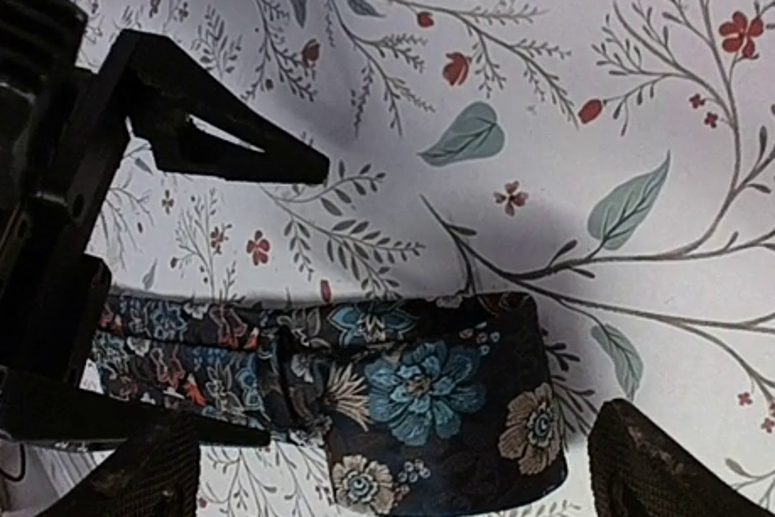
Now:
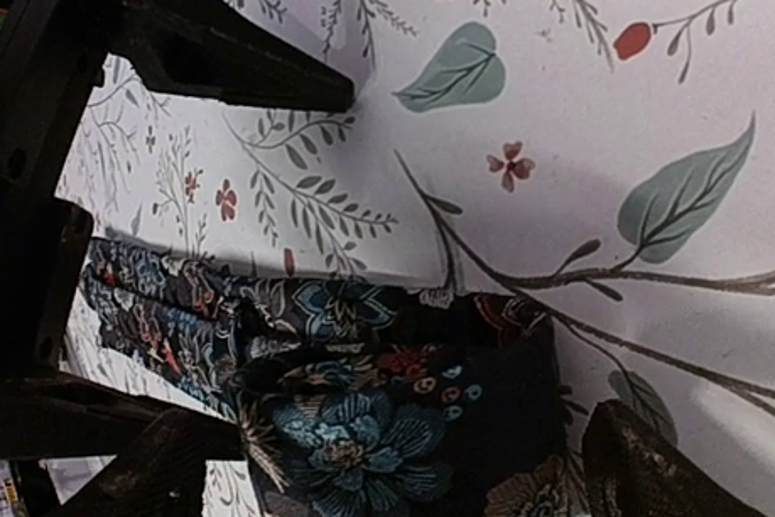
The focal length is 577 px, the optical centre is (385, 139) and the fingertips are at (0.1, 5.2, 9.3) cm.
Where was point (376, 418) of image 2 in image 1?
[438, 357]
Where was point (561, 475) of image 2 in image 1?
[552, 398]
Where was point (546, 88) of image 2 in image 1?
[534, 145]
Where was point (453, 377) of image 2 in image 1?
[482, 328]
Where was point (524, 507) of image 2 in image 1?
[531, 416]
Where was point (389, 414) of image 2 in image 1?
[445, 354]
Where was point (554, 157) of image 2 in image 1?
[542, 190]
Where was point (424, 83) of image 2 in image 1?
[443, 145]
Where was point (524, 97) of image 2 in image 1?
[518, 151]
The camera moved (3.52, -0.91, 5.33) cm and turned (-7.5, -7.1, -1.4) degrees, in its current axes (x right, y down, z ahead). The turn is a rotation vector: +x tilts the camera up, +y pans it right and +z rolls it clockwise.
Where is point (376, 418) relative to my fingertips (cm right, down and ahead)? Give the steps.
Match in image 1: (438, 357)
Lens distortion: significant, but it mostly cancels in the depth
With the camera's turn undone = (438, 357) rotated by (7.5, 7.1, 1.4) degrees = (503, 279)
Shift in y = 279 - 418 = -139 px
Pixels from centre = 279 - 139 = 140 px
Depth = (focal length * move down - pixels from centre * move ahead) / shift = (577 * (-0.91) - 140 * 5.33) / (-139) = (-525.07 - 746.2) / (-139) = -1271.27 / (-139) = 9.1 cm
Right of the camera ~ -0.2 cm
Down from the camera ~ 4.8 cm
Offset = (right, down, depth) - fingertips = (-0.2, 4.8, 9.1) - (0.1, 5.2, 9.3) = (-0.3, -0.4, -0.2) cm
Between the fingers? yes
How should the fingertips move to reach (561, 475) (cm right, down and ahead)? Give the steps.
Match in image 1: (552, 398)
Lens distortion: significant, but it mostly cancels in the depth
With the camera's turn undone = (552, 398) rotated by (7.5, 7.1, 1.4) degrees = (617, 325)
Shift in y = 325 - 475 = -150 px
Pixels from centre = 325 - 139 = 186 px
Depth = (focal length * move down - pixels from centre * move ahead) / shift = (577 * (-0.91) - 186 * 5.33) / (-150) = (-525.07 - 991.38) / (-150) = -1516.45 / (-150) = 10.1 cm
Right of the camera ~ 3.6 cm
Down from the camera ~ 6.9 cm
Offset = (right, down, depth) - fingertips = (3.6, 6.9, 10.1) - (0.1, 5.2, 9.3) = (3.5, 1.7, 0.8) cm
Between the fingers? no
